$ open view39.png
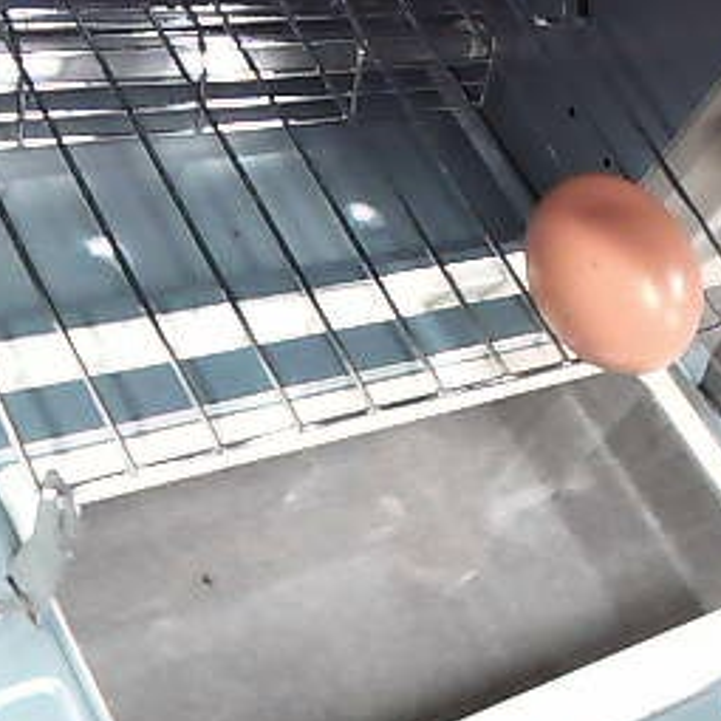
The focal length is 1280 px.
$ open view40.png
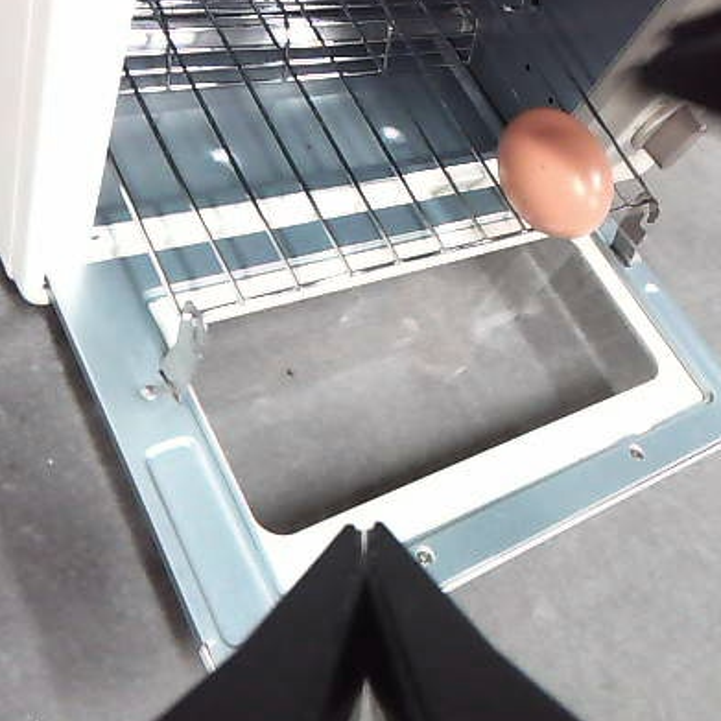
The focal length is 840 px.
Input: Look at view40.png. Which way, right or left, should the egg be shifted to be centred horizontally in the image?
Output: Left.
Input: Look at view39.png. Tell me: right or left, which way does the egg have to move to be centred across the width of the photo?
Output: Left.
